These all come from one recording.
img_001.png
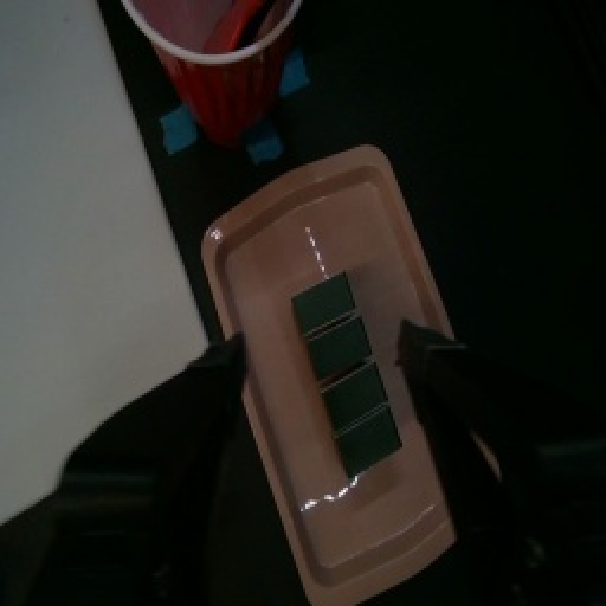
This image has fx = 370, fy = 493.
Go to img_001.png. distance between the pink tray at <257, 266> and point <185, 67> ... 116 mm
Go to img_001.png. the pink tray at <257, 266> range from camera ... 277 mm
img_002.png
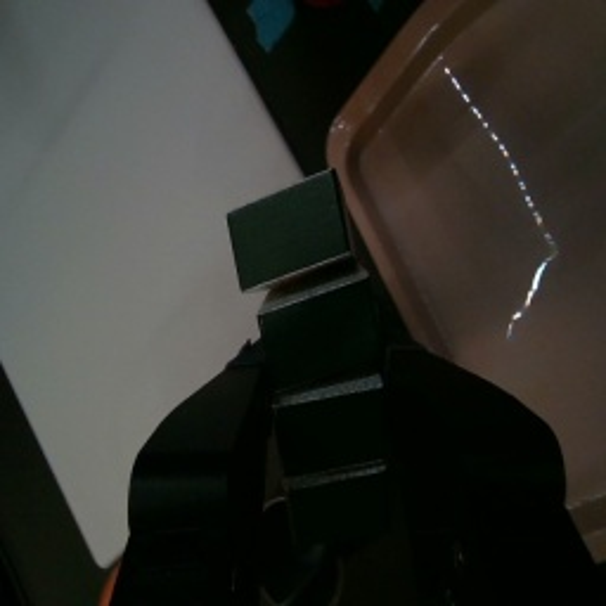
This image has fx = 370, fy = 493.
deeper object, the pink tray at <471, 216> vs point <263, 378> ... the pink tray at <471, 216>
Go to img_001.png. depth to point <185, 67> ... 189 mm
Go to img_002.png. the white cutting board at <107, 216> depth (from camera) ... 271 mm
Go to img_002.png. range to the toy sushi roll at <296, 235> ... 112 mm
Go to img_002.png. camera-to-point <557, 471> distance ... 71 mm
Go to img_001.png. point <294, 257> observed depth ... 280 mm
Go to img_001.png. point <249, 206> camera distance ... 276 mm
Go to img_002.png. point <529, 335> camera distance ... 194 mm
